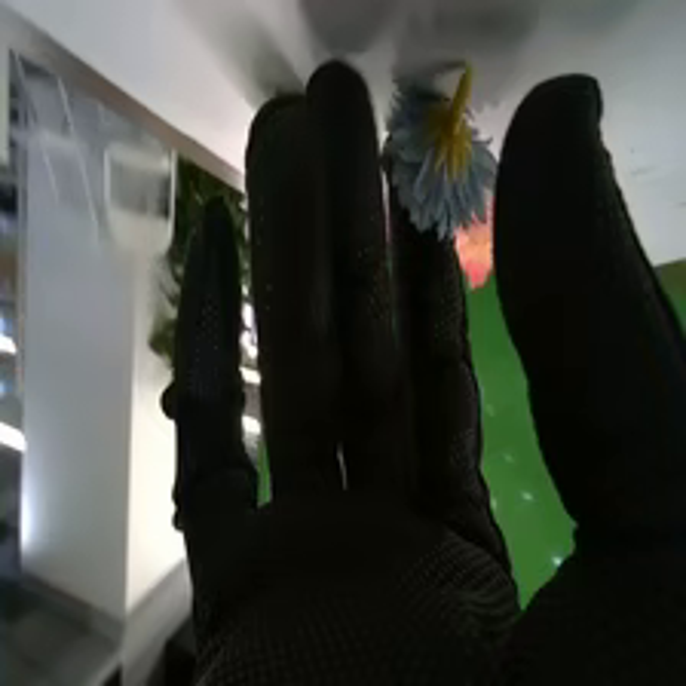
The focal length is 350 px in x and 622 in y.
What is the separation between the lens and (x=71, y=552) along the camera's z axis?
2.697 m

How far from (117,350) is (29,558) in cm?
126.3

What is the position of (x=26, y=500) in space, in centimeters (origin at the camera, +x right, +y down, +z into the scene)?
(-255.2, 71.8, 273.6)

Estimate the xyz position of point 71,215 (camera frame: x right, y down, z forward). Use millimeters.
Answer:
(-2071, -529, 2587)

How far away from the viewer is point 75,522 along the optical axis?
8.798ft

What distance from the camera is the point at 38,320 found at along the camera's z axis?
8.738 feet

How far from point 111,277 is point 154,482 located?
988 millimetres

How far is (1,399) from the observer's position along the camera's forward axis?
3212mm

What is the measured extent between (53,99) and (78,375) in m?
1.123

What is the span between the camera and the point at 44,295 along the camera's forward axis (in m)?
2.648

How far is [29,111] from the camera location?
2445 millimetres

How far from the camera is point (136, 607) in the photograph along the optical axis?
2768mm

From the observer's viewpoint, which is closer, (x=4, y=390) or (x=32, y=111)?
(x=32, y=111)

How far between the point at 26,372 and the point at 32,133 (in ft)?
3.411

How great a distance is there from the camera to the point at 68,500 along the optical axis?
8.798 feet

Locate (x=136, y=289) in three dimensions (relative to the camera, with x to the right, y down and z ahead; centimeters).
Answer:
(-155.7, -21.3, 254.9)

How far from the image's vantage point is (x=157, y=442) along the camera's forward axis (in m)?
2.860

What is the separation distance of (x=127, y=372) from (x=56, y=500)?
867 millimetres

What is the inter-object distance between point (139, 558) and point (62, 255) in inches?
56.99
